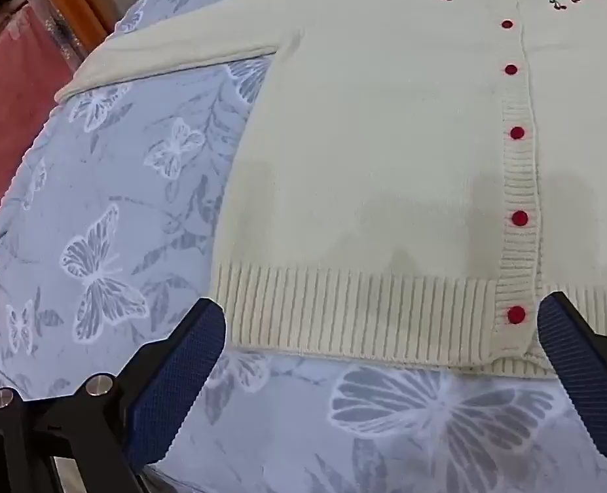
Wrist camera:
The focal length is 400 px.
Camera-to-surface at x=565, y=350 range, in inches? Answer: ~3.3 in
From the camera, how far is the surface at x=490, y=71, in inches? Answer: ~13.1 in
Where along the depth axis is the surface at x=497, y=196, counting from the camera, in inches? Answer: ~11.0 in
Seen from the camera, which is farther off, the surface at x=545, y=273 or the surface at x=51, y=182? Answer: the surface at x=51, y=182
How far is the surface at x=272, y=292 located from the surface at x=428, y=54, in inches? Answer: ~11.2 in
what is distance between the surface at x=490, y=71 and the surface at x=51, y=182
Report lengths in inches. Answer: ~20.6 in
